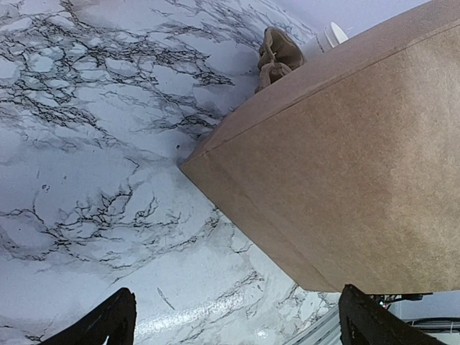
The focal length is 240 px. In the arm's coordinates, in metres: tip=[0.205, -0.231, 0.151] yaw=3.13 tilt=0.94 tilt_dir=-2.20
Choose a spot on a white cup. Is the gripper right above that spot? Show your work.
White cup: pixel (333, 35)
Going straight down, the gripper lands at: (140, 271)
Offset right in the image ~ 0.244 m
Offset up in the image ~ 0.369 m
Image right, in the arm's axes = (cos(yaw), sin(yaw)) = (cos(3.13), sin(3.13)) = (-1.000, 0.012)
Image up, in the arm's axes = (-sin(yaw), cos(yaw)) = (-0.012, -1.000)
Move = offset right * image right + offset up * image up = 0.244 * (-1.000, 0.012) + 0.369 * (-0.012, -1.000) = (-0.248, -0.366) m
Target = tip + move = (0.205, -0.231) + (-0.248, -0.366) = (-0.043, -0.597) m
Distance to move = sqrt((-0.248)**2 + (-0.366)**2) = 0.442 m
Lined up (within 0.02 m)? 0.442 >= 0.02, so no
